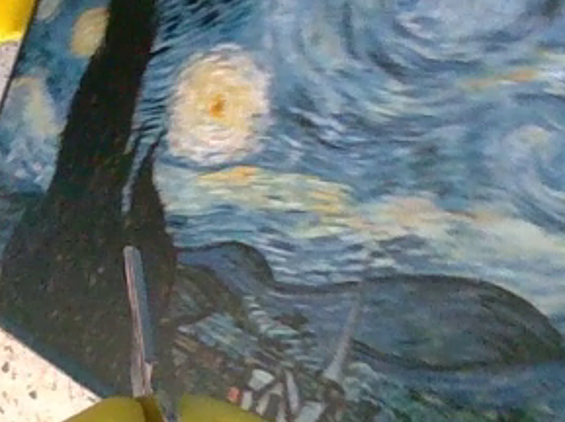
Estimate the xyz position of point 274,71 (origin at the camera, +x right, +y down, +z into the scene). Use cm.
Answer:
(-0.2, -2.5, 13.8)

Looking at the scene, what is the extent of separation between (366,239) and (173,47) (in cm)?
5.6

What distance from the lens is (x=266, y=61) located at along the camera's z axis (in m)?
0.139

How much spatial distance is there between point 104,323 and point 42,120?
4.9 cm

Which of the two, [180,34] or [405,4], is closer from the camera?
[405,4]

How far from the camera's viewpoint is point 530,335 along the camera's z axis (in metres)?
0.112

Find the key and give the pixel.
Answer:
[139, 325]

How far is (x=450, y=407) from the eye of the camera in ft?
0.378

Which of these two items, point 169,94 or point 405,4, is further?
point 169,94

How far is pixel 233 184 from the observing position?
13.8 centimetres

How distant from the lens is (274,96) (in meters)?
0.137

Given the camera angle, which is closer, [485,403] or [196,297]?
[485,403]

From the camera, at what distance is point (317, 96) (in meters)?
0.133

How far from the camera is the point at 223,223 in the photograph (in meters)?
0.138

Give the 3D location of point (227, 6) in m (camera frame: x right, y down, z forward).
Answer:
(-0.010, -0.039, 0.144)

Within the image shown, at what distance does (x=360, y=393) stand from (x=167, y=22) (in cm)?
8.0

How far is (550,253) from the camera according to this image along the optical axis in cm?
11.3

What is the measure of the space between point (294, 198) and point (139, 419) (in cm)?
5.7

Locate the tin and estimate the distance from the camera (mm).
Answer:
[464, 71], 123 mm
